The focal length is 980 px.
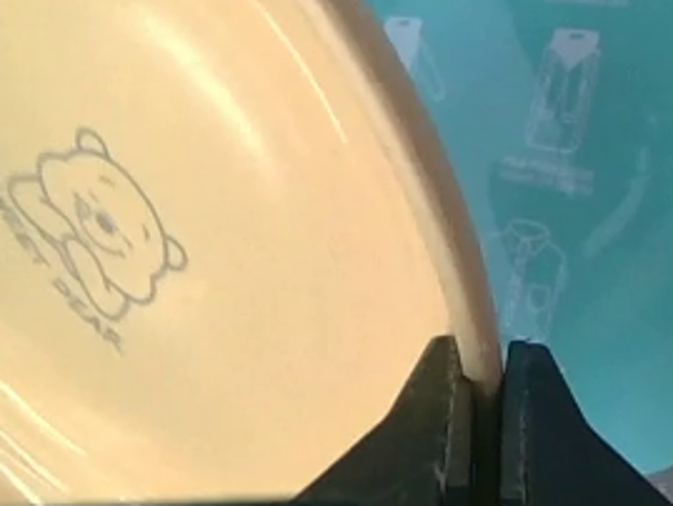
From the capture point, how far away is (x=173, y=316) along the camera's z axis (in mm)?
191

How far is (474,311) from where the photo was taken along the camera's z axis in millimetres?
120

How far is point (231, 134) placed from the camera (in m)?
0.158

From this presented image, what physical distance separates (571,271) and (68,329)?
182 millimetres

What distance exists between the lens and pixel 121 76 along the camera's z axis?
0.168 m

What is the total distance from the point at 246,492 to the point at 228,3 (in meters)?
0.099

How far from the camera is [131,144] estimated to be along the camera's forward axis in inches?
6.88

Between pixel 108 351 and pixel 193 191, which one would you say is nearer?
pixel 193 191

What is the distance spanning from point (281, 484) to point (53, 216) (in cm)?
6.7

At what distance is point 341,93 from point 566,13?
0.234m

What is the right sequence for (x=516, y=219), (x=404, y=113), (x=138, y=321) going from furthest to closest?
(x=516, y=219), (x=138, y=321), (x=404, y=113)

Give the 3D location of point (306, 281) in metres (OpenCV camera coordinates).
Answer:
(-0.004, 0.005, 0.163)

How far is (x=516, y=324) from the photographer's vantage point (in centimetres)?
34.8

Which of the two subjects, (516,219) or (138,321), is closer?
(138,321)

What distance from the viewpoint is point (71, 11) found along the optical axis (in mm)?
168

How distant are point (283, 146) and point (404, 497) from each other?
7.7cm

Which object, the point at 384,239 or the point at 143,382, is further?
the point at 143,382

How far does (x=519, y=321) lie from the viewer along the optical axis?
34.7cm

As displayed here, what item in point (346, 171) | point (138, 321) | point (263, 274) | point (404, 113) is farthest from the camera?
point (138, 321)

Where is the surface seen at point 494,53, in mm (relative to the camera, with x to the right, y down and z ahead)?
(60, -75, 367)

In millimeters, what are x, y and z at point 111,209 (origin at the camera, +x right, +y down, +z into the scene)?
(-40, -8, 186)

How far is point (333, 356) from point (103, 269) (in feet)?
0.177

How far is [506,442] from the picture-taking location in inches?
3.89
